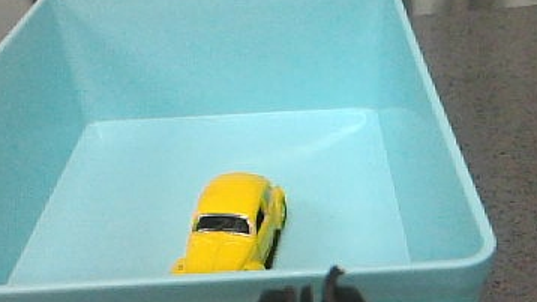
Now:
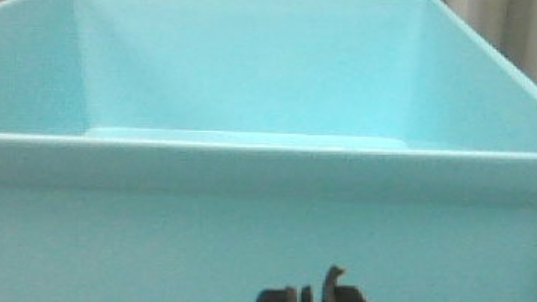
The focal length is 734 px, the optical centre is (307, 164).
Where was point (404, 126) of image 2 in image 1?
[374, 96]
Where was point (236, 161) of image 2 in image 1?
[208, 290]
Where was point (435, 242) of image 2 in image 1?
out of view
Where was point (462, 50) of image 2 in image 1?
[411, 66]
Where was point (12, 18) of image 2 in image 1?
[4, 64]
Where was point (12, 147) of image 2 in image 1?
[35, 298]
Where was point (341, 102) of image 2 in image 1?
[314, 79]
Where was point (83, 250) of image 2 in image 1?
out of view
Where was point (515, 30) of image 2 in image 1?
out of view
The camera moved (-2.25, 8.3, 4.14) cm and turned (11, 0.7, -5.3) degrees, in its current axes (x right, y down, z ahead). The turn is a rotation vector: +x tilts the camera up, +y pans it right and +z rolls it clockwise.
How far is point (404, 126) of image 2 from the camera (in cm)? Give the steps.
Same point in image 1: (374, 96)
Lens distortion: small
Without the rotation = (374, 96) rotated by (-11, -0.7, 5.3) degrees = (365, 243)
Disparity in y = 243 − 126 = 117 px
Pixels from centre = 243 − 164 = 79 px
Depth = (focal length × move down − pixels from centre × move ahead) ÷ disparity = (734 × 8.3 − 79 × 4.14) ÷ 117 = (6092.2 − 327.06) ÷ 117 = 5765.14 ÷ 117 = 49.3 cm
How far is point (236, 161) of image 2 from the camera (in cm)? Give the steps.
Same point in image 1: (208, 290)
Lens distortion: small
Without the rotation = (208, 290) rotated by (-11, -0.7, 5.3) degrees = (175, 431)
Disparity in y = 431 − 161 = 270 px
Pixels from centre = 431 − 164 = 267 px
Depth = (focal length × move down − pixels from centre × move ahead) ÷ disparity = (734 × 8.3 − 267 × 4.14) ÷ 270 = (6092.2 − 1105.38) ÷ 270 = 4986.82 ÷ 270 = 18.5 cm
